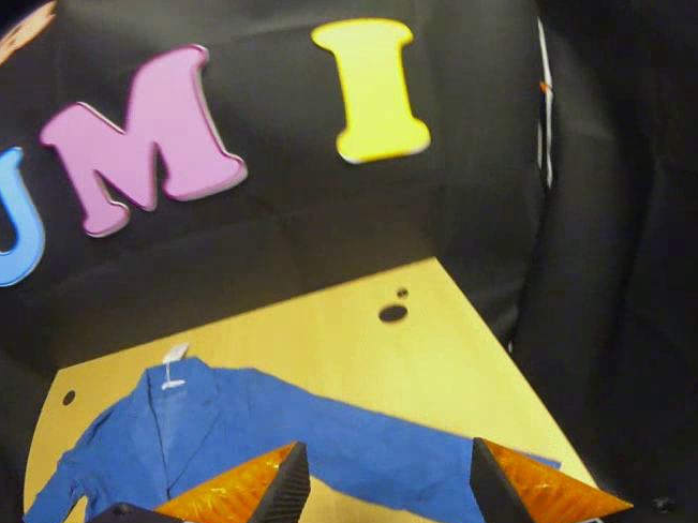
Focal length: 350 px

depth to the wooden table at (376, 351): 0.549 m.
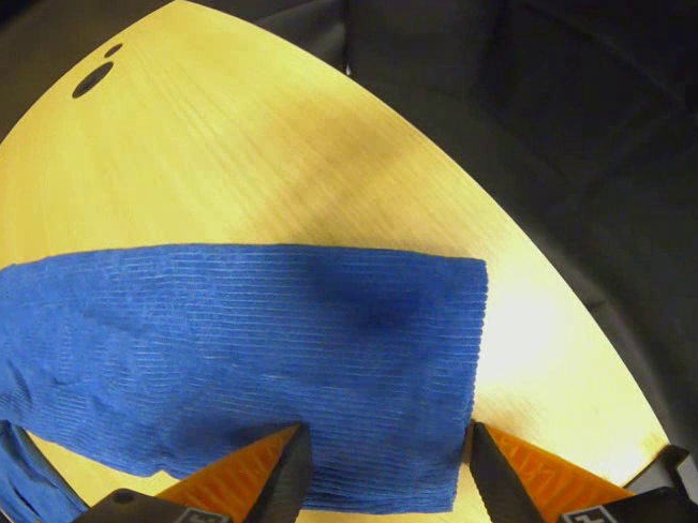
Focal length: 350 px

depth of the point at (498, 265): 0.133 m.
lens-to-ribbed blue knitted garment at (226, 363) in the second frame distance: 0.140 m.
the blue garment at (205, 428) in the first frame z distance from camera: 0.466 m.
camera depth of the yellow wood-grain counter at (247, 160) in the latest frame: 0.162 m.
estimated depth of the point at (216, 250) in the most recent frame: 0.151 m.
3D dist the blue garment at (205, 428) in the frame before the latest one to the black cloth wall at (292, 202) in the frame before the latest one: 0.475 m.
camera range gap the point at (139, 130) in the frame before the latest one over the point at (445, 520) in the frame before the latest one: 0.209 m.
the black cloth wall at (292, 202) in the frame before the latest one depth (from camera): 0.631 m.
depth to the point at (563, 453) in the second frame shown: 0.110 m.
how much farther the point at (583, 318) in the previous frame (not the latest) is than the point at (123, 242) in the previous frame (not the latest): 0.101 m.
